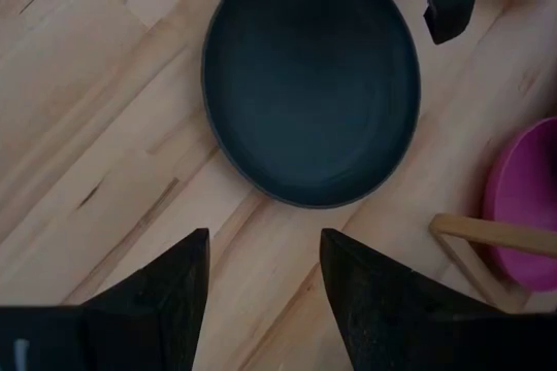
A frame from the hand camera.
[request] Is it a move to the right to line the TCP up with the dark plate at (310,67)?
[reply] yep
[request] Robot self-check: advance 430 mm in gripper direction; still short of the dark plate at (310,67)?
[reply] nope
[request] I need to line up with the pink plate at (525,200). How far sideways?
[reply] From here, 321 mm to the right.
[request] How far off is the pink plate at (525,200) from whoever took this picture?
[reply] The camera is 385 mm from the pink plate at (525,200).
